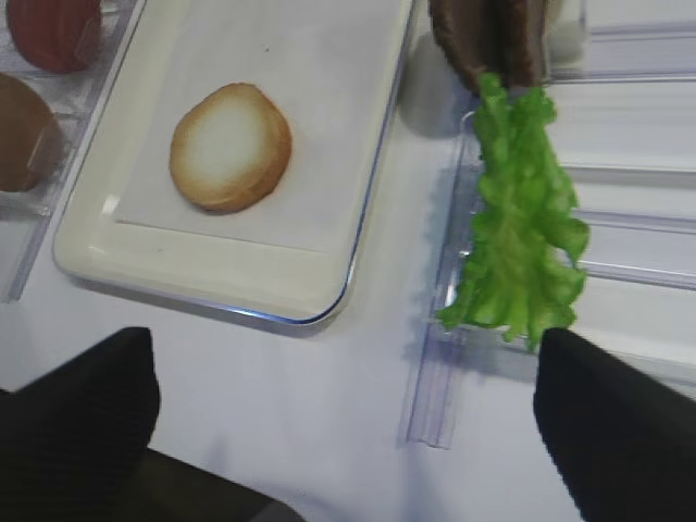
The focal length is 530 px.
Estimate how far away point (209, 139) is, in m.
0.382
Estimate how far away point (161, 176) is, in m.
0.414
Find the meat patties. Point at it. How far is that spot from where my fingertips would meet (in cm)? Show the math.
Where the fingertips would meet: at (349, 353), depth: about 12.2 cm
Meat patties: at (20, 136), depth: about 43.7 cm
Ahead = object depth - fingertip depth = 43.7 - 12.2 = 31.5 cm
Right of the fingertips: about -26.9 cm
Down from the fingertips: about -11.3 cm
Distance = sqrt(ahead^2 + right^2 + down^2) = sqrt(31.5^2 + (-26.9)^2 + (-11.3)^2) = 42.9 cm
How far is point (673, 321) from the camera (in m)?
0.249
